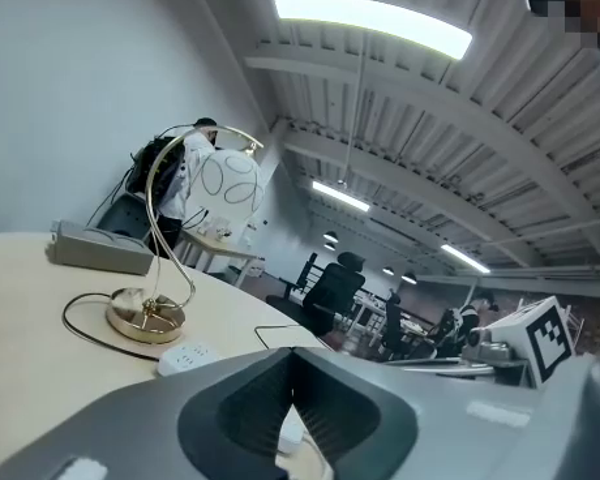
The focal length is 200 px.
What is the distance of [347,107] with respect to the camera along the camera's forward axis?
2.257 m

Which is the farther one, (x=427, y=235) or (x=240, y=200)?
(x=427, y=235)

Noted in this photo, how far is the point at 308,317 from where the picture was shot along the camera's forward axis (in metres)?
1.612

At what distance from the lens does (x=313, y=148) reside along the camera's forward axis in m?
3.070

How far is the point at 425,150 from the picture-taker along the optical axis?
89.51 inches

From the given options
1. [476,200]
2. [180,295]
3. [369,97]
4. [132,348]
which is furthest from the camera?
[476,200]

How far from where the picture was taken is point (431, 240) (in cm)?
400.8

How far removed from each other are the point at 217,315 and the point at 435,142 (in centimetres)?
284.7

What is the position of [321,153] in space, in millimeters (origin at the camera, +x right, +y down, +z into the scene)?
(346, -1399, 3040)

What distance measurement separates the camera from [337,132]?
9.309ft

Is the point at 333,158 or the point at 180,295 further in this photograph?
the point at 333,158

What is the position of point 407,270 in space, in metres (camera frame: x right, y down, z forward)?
(2.541, 0.694, 4.269)

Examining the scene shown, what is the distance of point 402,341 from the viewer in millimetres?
2503

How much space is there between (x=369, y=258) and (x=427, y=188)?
6.894 feet

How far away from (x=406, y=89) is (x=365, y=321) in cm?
367.5

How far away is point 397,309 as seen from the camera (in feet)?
9.076

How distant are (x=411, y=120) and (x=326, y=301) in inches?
88.30

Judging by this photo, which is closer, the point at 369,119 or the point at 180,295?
the point at 180,295

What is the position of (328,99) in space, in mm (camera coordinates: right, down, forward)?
(365, -1824, 2272)

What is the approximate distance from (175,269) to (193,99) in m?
1.874

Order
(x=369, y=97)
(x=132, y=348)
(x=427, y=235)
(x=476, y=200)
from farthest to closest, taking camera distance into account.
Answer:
(x=427, y=235), (x=476, y=200), (x=369, y=97), (x=132, y=348)

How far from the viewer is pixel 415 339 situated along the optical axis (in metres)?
2.703

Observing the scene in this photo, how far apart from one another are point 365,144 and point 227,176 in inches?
121.27
